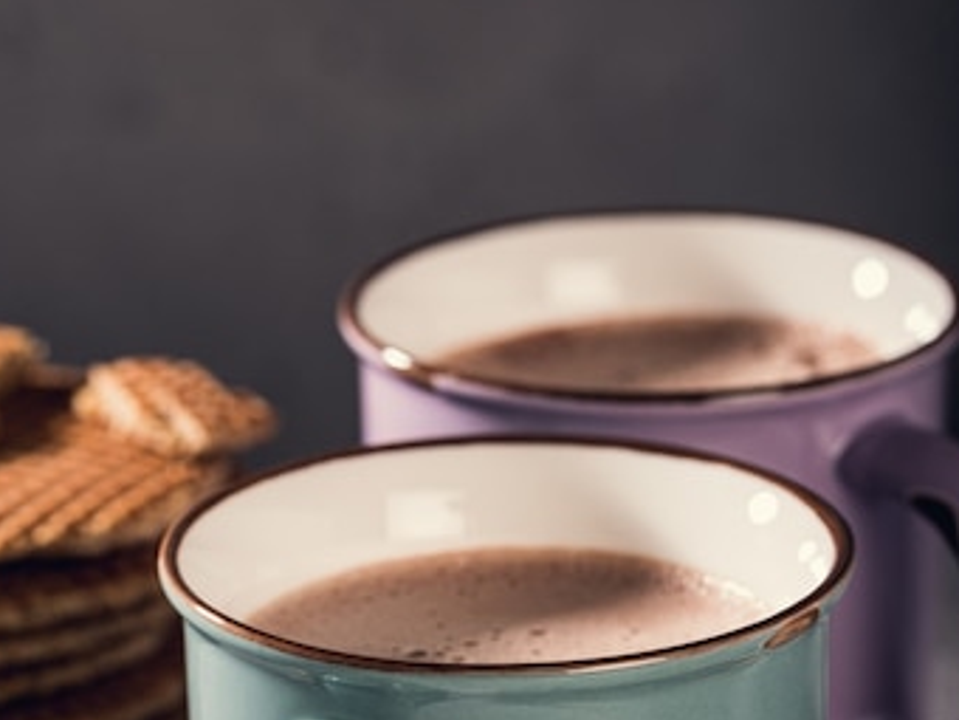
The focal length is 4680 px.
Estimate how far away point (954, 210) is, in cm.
83.9
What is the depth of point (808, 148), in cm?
83.5
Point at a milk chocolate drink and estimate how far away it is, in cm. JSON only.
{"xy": [511, 605], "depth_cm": 62.5}
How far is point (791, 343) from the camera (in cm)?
71.7
